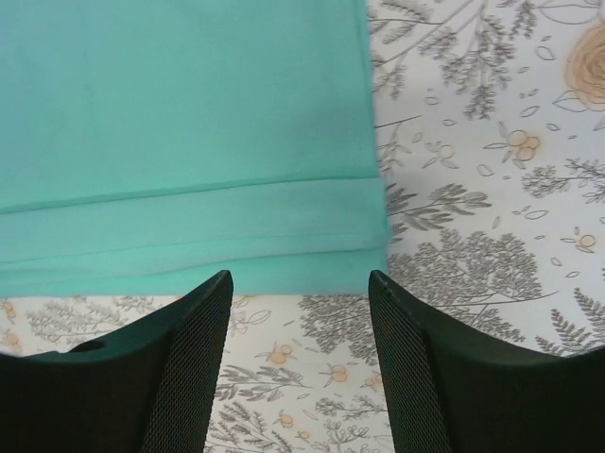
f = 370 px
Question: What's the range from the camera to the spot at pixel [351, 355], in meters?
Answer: The depth is 0.266 meters.

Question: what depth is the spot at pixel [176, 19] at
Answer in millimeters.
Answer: 217 millimeters or so.

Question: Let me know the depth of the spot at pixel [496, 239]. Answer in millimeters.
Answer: 217 millimeters, roughly.

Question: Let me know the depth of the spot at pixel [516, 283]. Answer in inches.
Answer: Approximately 8.8 inches.

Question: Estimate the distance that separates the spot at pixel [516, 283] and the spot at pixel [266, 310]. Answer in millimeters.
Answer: Roughly 165 millimeters.

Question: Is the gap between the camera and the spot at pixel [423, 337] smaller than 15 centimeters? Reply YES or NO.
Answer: YES.

